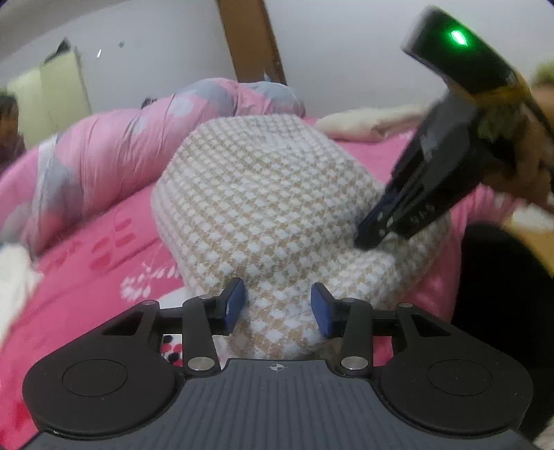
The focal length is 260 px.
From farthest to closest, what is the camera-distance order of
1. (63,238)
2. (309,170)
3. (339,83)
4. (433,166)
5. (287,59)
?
(287,59) > (339,83) > (63,238) > (309,170) > (433,166)

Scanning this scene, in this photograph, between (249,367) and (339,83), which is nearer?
(249,367)

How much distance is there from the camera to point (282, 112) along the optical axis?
1.019 meters

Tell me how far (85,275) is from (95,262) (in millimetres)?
40

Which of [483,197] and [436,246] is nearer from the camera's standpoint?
[436,246]

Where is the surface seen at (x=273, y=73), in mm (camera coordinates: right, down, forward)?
(-43, -1342, 1968)

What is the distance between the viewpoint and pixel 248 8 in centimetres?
173.5

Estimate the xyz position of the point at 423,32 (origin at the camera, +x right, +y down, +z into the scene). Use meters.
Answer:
(0.070, -0.094, 0.083)

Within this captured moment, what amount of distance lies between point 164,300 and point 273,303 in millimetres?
144

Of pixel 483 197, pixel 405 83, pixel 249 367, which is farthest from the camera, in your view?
pixel 405 83

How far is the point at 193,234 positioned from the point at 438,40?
19.8 cm

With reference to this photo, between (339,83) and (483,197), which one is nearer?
(483,197)

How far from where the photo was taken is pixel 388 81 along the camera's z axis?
125.5 cm

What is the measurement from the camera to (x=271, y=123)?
27.6 cm

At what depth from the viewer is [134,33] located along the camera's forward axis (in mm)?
1730

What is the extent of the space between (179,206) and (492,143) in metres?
0.234

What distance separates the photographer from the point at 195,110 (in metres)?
0.745

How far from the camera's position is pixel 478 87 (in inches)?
3.48

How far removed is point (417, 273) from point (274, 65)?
225.9 cm

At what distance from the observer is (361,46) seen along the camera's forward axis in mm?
1247

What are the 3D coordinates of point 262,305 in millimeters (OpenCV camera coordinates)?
(-9, 44, 142)

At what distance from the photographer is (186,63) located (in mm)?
2159

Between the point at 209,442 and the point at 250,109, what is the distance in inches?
40.75
